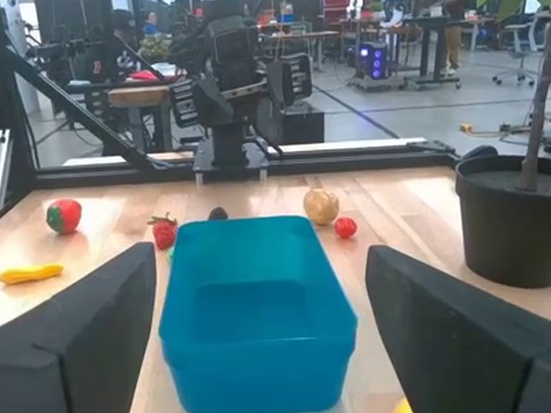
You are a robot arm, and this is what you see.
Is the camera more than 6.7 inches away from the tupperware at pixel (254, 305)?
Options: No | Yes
Yes
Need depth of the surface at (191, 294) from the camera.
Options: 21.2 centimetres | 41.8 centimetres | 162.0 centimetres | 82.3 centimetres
41.8 centimetres
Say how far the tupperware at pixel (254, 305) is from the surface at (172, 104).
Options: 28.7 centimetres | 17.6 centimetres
28.7 centimetres
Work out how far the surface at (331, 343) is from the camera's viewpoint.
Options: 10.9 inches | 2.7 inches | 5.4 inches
10.9 inches
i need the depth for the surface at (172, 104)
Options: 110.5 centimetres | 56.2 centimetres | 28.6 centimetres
56.2 centimetres
